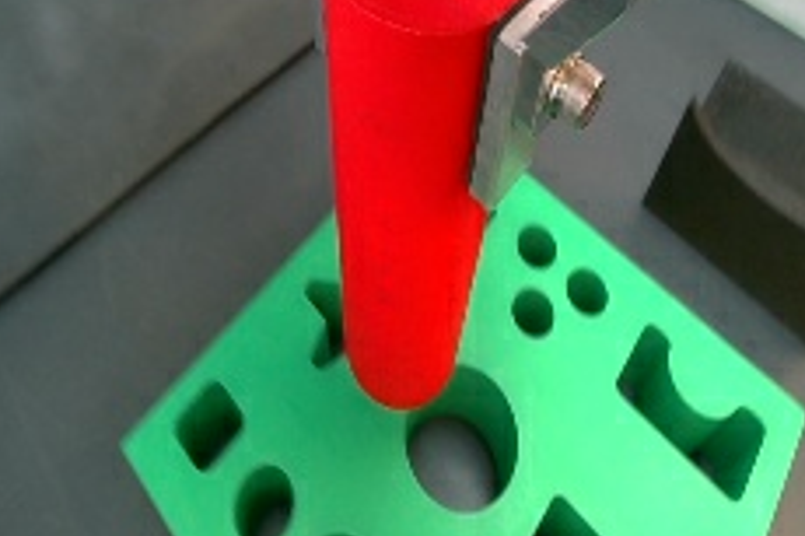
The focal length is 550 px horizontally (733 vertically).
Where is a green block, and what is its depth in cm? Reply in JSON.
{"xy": [642, 467], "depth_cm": 24.5}
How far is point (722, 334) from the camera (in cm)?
32.9
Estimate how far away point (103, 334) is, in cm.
32.8
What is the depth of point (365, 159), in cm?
13.5
